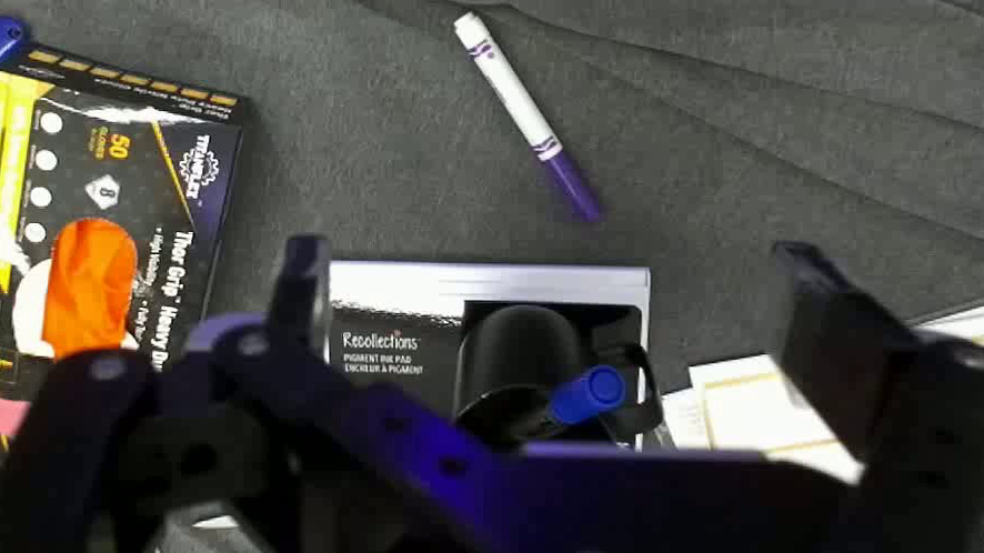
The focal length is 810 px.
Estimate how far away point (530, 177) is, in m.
0.472
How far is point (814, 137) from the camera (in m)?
0.437
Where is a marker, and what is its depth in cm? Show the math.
Location: (484, 51)
Opposite edges: (462, 17), (594, 220)
Size in pixels = √((594 − 462)² + (220 − 17)²) = 242 px
Real size ≈ 13.7 cm
Depth = focal length × real size ÷ size in pixels = 810 × 13.7 ÷ 242 = 45.9 cm
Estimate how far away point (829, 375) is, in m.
0.138
